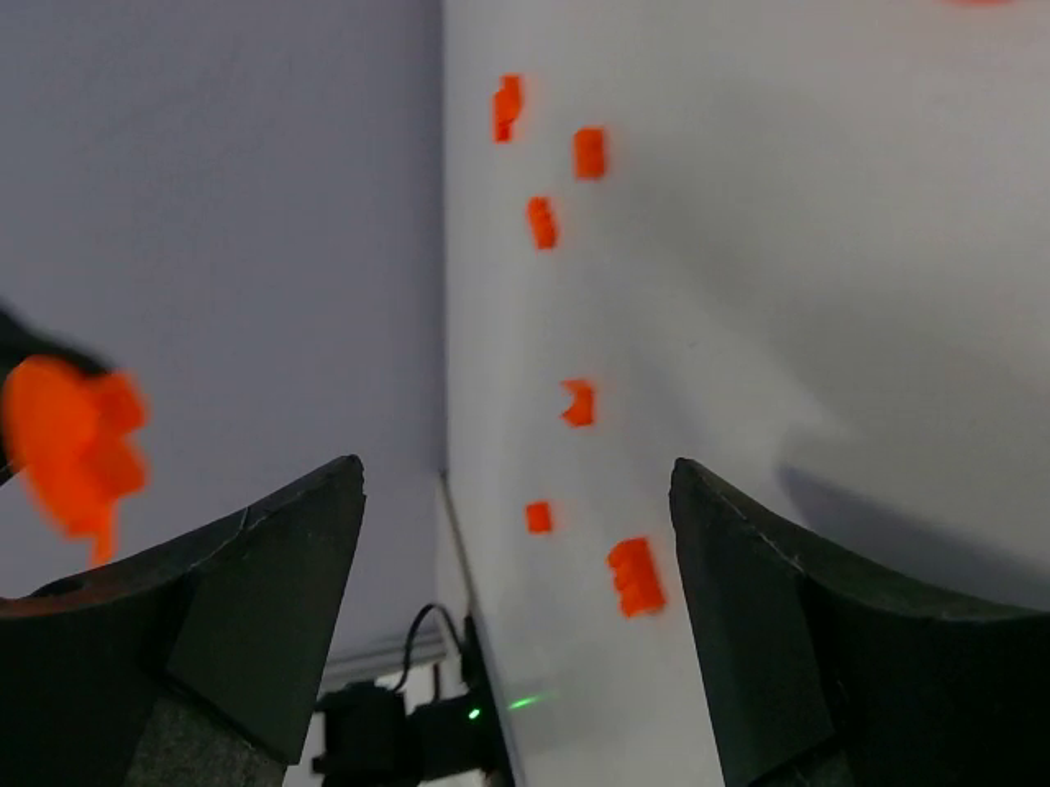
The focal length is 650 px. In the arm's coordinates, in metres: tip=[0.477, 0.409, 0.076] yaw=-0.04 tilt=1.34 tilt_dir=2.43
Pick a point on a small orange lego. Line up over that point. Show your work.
Small orange lego: at (635, 581)
Spot straight below the gripper: (727, 448)
Error right in the picture ≈ -0.044 m
Error up in the picture ≈ -0.061 m
Picture right, in the arm's axes = (cos(yaw), sin(yaw)) = (cos(-0.04), sin(-0.04)) = (0.999, -0.040)
Picture up, in the arm's axes = (-sin(yaw), cos(yaw)) = (0.040, 0.999)
Move = error right × picture right + error up × picture up = -0.044 × (0.999, -0.040) + (-0.061) × (0.040, 0.999) = (-0.046, -0.059) m
Goal = tip + move = (0.477, 0.409) + (-0.046, -0.059) = (0.431, 0.350) m
Distance to move = √((-0.046)² + (-0.059)²) = 0.075 m
Lined up to begin with (within 0.02 m)? 0.075 ≥ 0.02, so no
